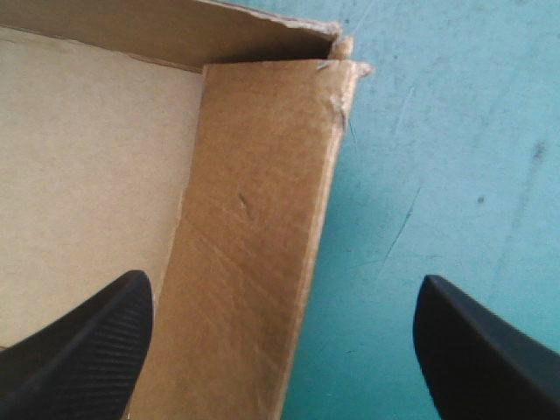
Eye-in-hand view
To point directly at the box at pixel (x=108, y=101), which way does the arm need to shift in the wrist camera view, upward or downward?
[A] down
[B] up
B
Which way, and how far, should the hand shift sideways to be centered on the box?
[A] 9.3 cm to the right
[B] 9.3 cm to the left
B
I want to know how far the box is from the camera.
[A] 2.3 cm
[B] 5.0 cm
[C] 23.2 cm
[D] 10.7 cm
C
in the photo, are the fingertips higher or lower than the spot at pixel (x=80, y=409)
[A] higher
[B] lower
A
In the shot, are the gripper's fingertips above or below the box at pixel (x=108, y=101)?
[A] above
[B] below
B
